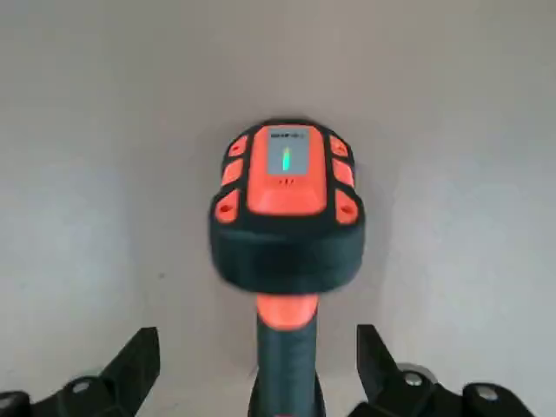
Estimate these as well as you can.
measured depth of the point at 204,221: 22.1 centimeters
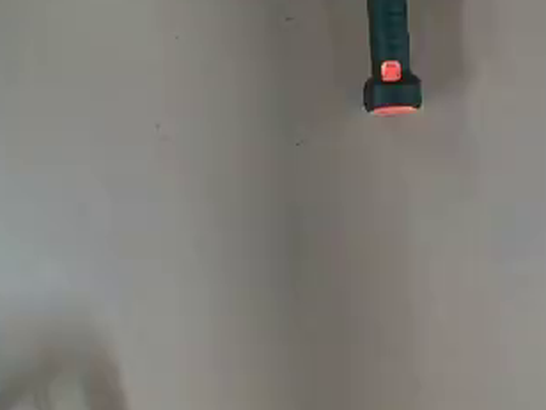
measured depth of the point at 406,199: 62.7 centimeters
